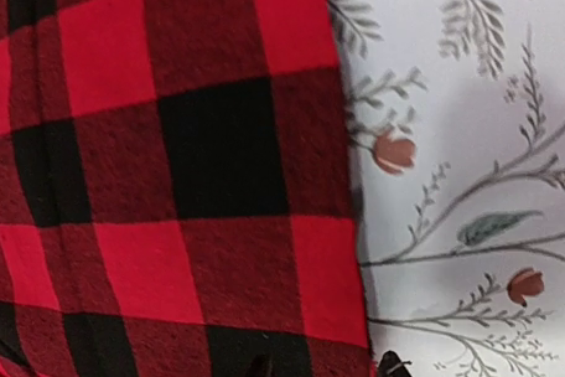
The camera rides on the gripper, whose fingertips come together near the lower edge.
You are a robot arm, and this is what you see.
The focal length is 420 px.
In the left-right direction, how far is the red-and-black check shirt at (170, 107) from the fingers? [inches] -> The left-right offset of the red-and-black check shirt at (170, 107) with respect to the end effector is 1.9 inches to the left.
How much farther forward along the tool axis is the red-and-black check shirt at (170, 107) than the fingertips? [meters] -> The remaining forward travel before the fingers are even with the red-and-black check shirt at (170, 107) is 0.057 meters.
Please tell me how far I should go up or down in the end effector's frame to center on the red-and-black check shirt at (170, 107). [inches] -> For the arm to point straight at the red-and-black check shirt at (170, 107), its up/down shift in the tool frame is 1.9 inches up.
